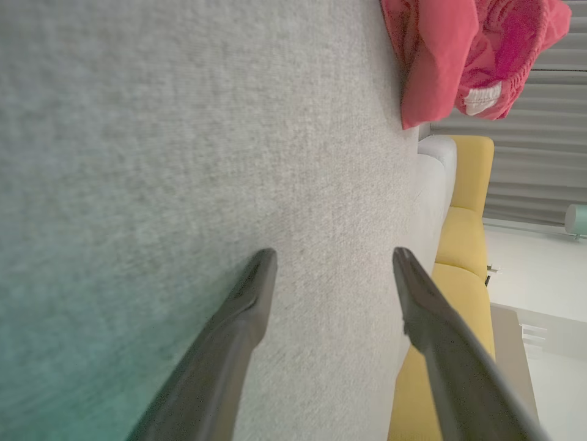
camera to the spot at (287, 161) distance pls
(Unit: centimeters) ~10.3 cm
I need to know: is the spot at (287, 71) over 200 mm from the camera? no
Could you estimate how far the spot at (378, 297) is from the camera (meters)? ~0.221 m
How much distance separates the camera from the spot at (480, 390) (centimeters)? ~5.6 cm
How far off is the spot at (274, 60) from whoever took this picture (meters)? ~0.092 m
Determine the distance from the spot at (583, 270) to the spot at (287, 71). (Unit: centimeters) ~302.4 cm
